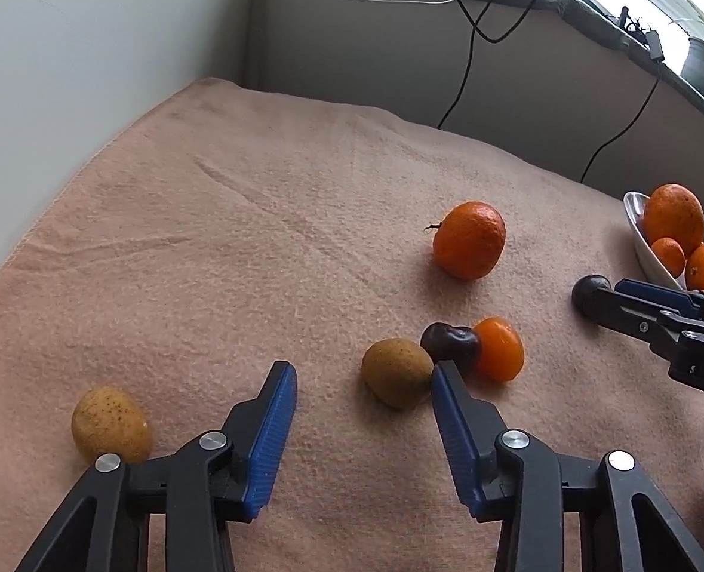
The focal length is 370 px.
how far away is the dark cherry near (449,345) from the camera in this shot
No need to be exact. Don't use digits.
thirteen centimetres
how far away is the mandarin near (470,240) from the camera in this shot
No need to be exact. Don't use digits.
seventeen centimetres
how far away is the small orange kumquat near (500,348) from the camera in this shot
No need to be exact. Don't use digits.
fourteen centimetres
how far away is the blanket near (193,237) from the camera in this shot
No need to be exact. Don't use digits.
sixteen centimetres
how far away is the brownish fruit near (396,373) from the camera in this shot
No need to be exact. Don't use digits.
twelve centimetres
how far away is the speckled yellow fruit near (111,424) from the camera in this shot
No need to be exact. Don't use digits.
eight centimetres
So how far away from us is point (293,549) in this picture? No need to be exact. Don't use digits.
nine centimetres
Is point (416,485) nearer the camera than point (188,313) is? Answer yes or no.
yes
